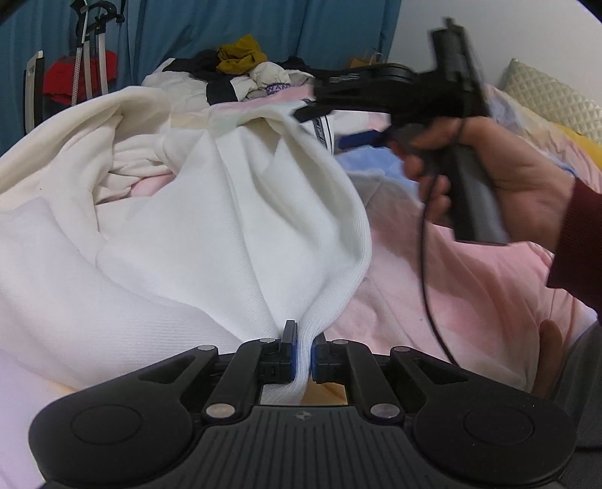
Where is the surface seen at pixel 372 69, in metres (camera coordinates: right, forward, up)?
(0.062, 0.201, 0.167)

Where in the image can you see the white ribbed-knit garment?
[211,241]

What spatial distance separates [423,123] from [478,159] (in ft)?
0.21

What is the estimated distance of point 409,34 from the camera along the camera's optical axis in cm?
134.1

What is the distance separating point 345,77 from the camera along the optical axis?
217 mm

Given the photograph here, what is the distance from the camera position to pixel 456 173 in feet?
0.65

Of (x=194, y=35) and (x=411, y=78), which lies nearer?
(x=411, y=78)

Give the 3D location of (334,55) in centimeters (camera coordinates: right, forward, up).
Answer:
(20.7, 145.8, 131.3)

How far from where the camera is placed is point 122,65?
0.96 metres

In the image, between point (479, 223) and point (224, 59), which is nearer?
point (479, 223)

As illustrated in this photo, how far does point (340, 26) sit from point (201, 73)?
0.99 meters

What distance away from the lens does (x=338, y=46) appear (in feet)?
4.63

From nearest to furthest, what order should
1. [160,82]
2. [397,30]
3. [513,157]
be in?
[513,157]
[160,82]
[397,30]

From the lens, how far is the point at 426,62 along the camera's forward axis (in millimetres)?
1378

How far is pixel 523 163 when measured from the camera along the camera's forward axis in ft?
0.54

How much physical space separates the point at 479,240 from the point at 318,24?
5.818 ft

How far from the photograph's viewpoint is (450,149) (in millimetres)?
199

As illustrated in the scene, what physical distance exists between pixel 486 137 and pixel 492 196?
0.160ft
